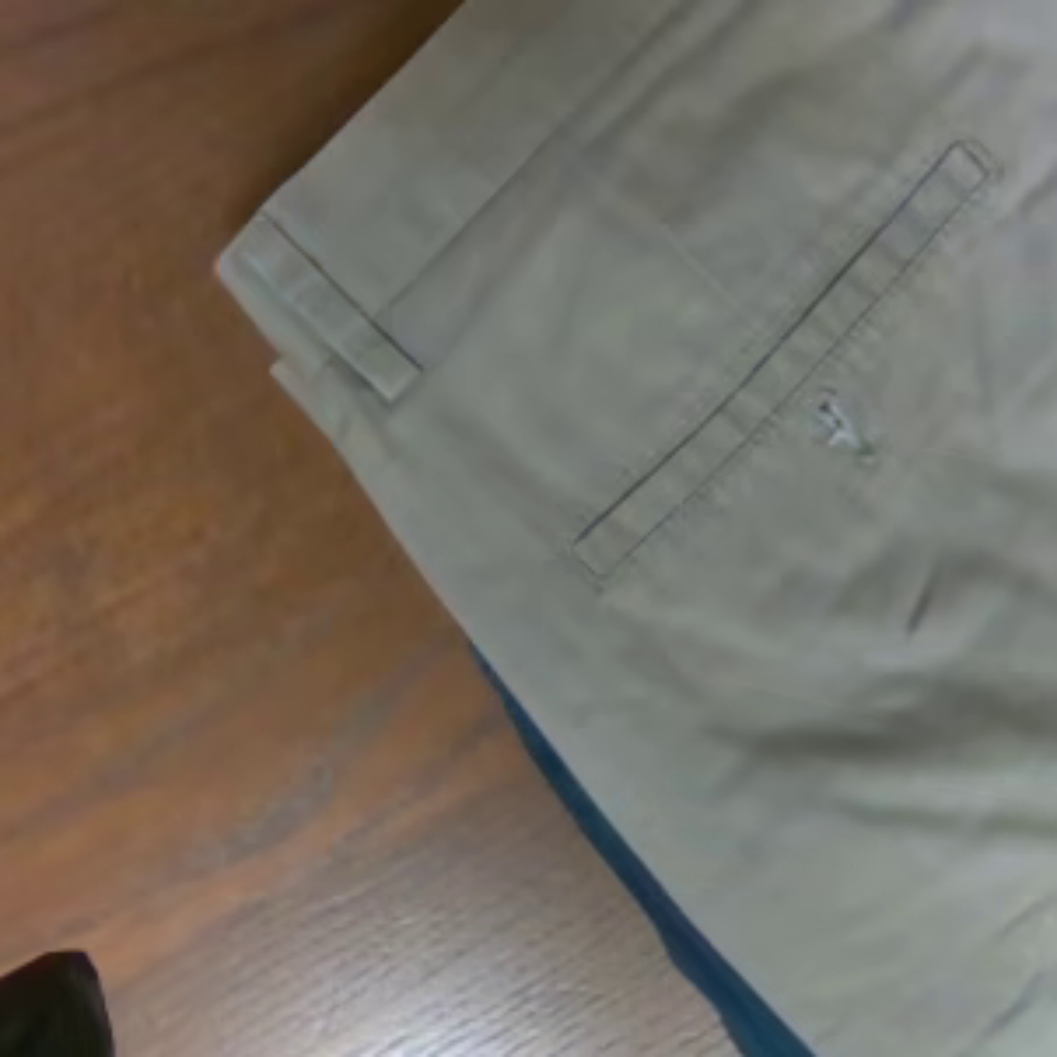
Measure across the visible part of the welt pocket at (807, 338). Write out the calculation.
Actual size: about 13.6 cm
Endpoints: (589, 567), (984, 155)
Apparent size = sqrt((984 - 589)^2 + (567 - 155)^2) = 571 px
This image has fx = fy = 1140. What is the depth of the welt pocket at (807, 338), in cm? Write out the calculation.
Distance from the camera = focal length * actual size / apparent size = 1140 * 13.6 / 571 = 27.2 cm
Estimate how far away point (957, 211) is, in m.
0.272
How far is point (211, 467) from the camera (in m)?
0.286
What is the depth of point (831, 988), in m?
0.286
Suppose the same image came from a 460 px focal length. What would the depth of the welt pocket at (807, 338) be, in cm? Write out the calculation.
Distance from the camera = focal length * actual size / apparent size = 460 * 13.6 / 571 = 11.0 cm
